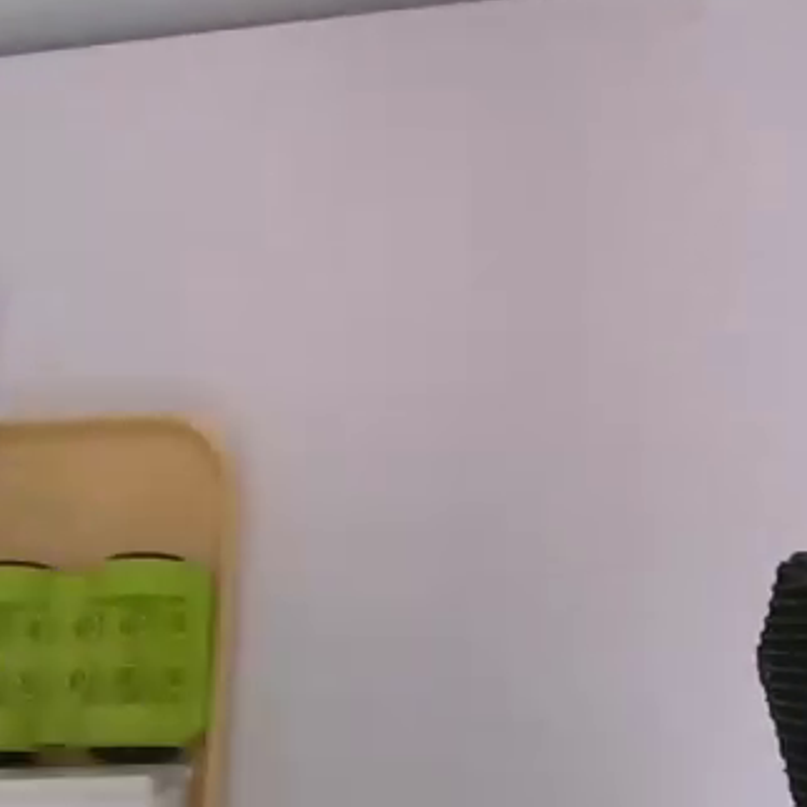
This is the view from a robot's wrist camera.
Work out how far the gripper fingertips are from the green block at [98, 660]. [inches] 9.9 inches, roughly.
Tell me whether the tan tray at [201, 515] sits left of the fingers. Yes
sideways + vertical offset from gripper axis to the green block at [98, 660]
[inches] You'd move 3.4 inches to the left and 7.1 inches down.
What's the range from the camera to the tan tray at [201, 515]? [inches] Maybe 13.8 inches.
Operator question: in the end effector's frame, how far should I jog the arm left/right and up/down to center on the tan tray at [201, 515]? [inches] To line the gripper up with the tan tray at [201, 515] in its own frame, it should move 2.4 inches to the left and 6.4 inches down.
